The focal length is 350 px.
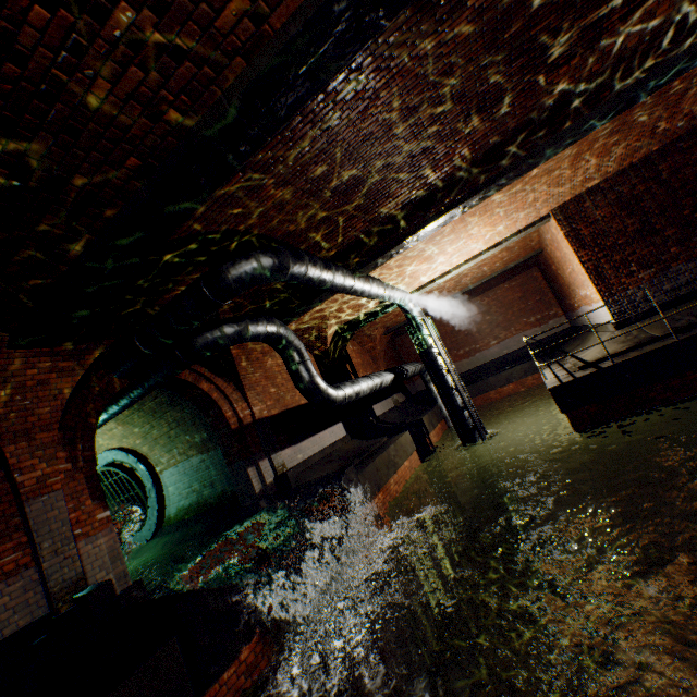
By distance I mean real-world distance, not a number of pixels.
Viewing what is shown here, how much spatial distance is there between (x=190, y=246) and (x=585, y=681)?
10.6 m

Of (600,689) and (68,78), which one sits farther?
(600,689)

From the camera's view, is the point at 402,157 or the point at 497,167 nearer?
the point at 402,157

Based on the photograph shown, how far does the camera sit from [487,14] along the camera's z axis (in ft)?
12.0

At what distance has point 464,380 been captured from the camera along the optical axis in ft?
68.2

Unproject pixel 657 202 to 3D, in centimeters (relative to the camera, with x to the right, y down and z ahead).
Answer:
(828, -393, 934)

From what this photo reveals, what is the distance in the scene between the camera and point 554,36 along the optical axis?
4449 millimetres

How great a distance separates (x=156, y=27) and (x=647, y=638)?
38.5ft

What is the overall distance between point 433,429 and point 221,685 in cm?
1185

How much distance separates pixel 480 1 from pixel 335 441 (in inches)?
445

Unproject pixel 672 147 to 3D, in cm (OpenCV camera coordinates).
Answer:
(851, -528, 916)

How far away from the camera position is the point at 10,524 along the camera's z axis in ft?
16.4

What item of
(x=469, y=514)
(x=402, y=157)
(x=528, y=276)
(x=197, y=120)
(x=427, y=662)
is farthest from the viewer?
(x=528, y=276)

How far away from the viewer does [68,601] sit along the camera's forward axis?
4996mm

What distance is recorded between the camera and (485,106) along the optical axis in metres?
5.13

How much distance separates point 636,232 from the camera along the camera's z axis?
9562 millimetres

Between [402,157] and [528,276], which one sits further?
[528,276]

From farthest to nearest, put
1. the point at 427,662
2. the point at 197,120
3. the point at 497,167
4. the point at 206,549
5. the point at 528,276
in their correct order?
the point at 528,276, the point at 206,549, the point at 427,662, the point at 497,167, the point at 197,120

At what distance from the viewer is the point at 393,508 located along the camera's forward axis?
9.38 meters

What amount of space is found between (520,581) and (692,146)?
12.6m

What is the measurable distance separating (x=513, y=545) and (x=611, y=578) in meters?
2.99

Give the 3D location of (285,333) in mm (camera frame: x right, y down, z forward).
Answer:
(-1449, -340, 8062)

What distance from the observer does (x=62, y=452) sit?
5.75 meters
